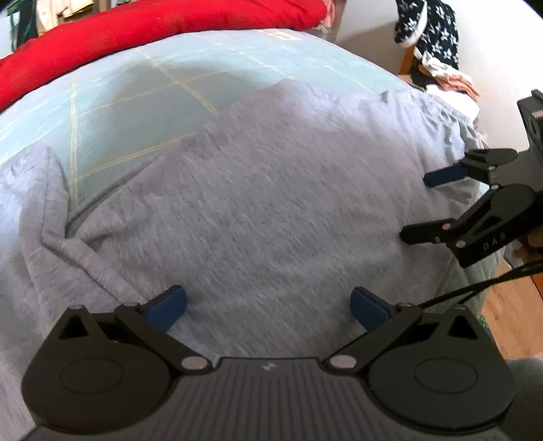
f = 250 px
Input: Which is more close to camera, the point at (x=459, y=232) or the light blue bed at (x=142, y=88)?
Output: the point at (x=459, y=232)
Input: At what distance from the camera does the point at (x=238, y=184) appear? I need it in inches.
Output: 7.4 in
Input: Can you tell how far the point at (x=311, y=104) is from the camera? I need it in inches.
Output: 10.4 in
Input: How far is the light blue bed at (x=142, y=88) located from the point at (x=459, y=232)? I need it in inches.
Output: 16.0 in
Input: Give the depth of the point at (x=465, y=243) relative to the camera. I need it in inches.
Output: 5.4 in
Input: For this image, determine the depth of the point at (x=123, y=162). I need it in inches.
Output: 7.7 in
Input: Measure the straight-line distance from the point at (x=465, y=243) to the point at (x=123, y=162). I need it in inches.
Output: 11.1 in
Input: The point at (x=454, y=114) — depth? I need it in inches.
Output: 12.9 in
